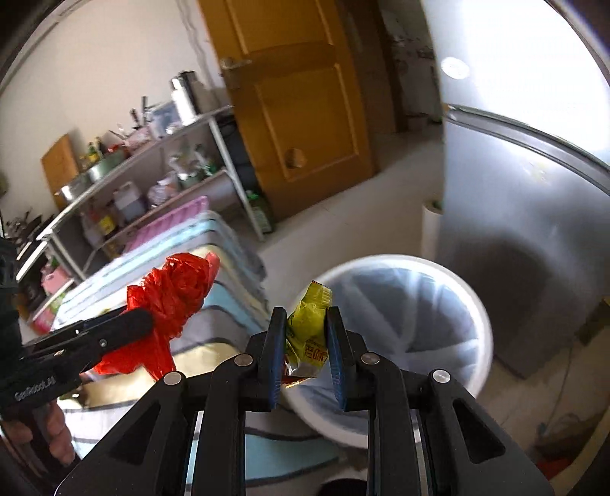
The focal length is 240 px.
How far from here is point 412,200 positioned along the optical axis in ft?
4.058

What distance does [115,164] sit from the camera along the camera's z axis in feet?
2.530

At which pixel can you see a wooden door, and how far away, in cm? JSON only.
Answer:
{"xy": [305, 115], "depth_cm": 110.6}

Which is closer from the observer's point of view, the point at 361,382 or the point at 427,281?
the point at 361,382

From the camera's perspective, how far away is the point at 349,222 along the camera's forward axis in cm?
121.6

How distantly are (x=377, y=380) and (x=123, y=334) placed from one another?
0.137m

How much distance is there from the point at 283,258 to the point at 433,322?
0.878 m

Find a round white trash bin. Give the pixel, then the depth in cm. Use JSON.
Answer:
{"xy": [477, 305], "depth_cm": 21.0}

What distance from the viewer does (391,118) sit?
2.224 metres

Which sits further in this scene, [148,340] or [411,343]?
[411,343]

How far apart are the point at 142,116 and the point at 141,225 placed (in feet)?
2.103

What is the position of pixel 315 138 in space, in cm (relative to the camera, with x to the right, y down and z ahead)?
(6.9, -66.7, 120.6)

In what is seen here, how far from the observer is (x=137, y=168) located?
42.70 inches

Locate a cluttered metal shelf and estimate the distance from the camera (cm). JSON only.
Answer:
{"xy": [153, 179], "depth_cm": 117.0}

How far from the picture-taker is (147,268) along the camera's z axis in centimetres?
38.9

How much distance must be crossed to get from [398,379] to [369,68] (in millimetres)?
2830

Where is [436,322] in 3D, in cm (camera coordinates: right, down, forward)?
(19.7, 9.8, 29.8)

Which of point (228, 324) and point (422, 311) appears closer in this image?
point (228, 324)

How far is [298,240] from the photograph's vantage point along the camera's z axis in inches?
47.15

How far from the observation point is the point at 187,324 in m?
0.254
